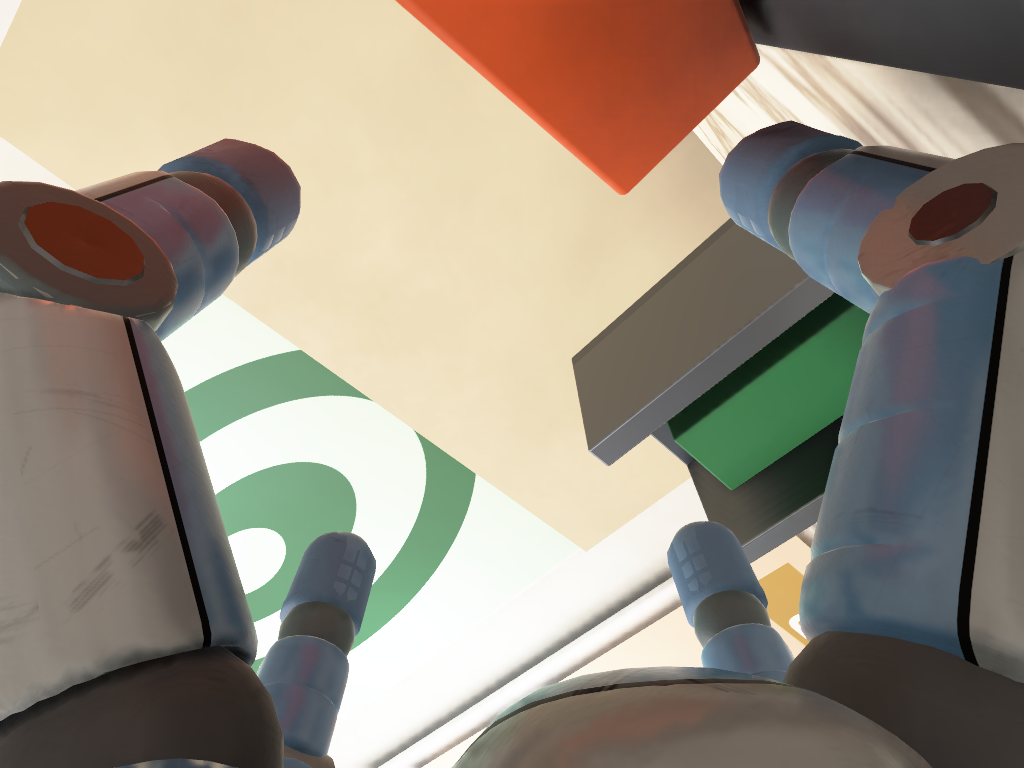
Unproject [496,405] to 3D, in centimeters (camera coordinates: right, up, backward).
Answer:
(-2.0, -2.8, -81.7)

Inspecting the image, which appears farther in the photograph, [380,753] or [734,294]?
[380,753]

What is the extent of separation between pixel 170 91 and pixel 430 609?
2.879 ft

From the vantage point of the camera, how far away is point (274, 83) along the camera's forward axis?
2.021ft

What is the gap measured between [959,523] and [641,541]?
1.130m

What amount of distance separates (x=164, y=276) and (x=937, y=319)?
86mm

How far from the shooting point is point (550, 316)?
751 millimetres

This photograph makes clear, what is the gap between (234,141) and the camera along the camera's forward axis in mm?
121

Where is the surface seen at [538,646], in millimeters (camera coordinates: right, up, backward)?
(54, -537, -1282)

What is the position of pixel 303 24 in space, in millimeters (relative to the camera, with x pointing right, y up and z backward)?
(-196, 339, -590)

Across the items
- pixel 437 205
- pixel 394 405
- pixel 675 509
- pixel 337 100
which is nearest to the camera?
pixel 337 100

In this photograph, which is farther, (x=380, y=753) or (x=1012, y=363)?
(x=380, y=753)

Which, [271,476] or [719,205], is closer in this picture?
[719,205]

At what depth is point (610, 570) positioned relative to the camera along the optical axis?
116.7 centimetres

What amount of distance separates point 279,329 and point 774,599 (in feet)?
3.100

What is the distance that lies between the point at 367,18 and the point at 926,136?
1.911 feet

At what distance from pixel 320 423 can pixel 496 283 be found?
1.184ft

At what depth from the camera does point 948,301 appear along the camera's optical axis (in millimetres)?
62

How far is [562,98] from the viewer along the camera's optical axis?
4.61 inches

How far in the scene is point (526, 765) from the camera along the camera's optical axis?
0.031 meters

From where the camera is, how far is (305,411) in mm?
897

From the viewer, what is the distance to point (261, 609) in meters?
1.117

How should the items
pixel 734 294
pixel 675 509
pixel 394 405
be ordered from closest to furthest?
pixel 734 294
pixel 394 405
pixel 675 509
